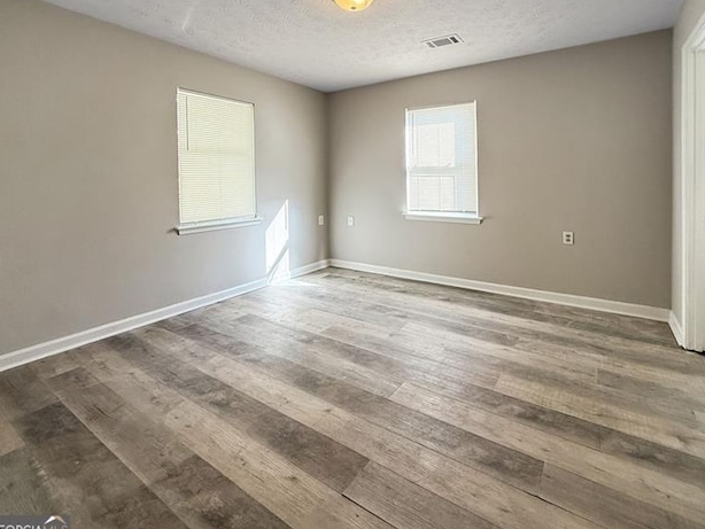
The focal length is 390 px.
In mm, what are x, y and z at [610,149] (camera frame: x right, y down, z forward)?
(2327, -1035, 3538)

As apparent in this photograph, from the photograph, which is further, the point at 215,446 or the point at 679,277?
the point at 679,277

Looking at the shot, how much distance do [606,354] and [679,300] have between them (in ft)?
2.76

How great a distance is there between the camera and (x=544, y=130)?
3854 mm

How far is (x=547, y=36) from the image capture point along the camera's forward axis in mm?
3364

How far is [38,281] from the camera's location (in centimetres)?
282

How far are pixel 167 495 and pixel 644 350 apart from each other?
3.08 meters

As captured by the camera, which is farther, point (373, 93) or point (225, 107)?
point (373, 93)

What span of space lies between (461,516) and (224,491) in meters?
0.91

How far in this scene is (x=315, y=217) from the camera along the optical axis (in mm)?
5438

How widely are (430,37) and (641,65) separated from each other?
181cm

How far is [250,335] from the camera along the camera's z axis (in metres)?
3.20

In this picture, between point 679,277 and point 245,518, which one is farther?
point 679,277

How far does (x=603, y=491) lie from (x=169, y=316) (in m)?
3.47

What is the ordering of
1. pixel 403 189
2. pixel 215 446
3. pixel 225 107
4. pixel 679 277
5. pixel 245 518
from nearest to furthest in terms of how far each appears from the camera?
pixel 245 518 < pixel 215 446 < pixel 679 277 < pixel 225 107 < pixel 403 189

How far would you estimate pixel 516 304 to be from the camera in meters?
3.92

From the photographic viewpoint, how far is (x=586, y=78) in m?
3.59

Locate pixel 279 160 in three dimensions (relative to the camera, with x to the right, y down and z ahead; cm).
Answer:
(-88, -127, 479)

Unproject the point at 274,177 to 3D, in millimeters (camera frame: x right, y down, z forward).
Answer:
(-931, -1050, 4748)

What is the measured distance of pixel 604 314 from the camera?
3.57 metres

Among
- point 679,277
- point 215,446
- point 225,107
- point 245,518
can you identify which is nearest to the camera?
point 245,518

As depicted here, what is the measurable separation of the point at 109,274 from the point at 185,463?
212cm

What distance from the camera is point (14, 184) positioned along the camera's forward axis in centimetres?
265
